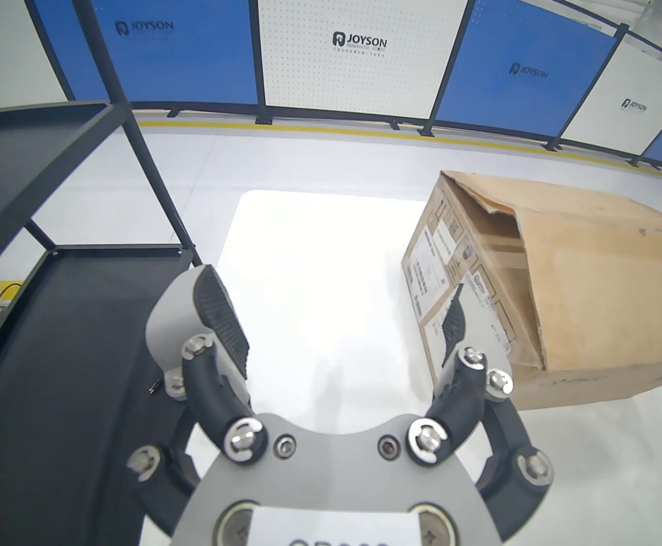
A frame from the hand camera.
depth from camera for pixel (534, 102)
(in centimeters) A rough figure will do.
Roughly 206 centimeters.
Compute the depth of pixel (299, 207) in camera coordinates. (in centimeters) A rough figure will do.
Around 48 centimeters.
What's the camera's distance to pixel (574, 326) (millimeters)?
162 millimeters or so.
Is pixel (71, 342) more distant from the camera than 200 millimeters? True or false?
True
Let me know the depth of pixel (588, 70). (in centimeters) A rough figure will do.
That's 181 centimeters.
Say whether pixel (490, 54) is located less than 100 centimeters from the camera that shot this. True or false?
False
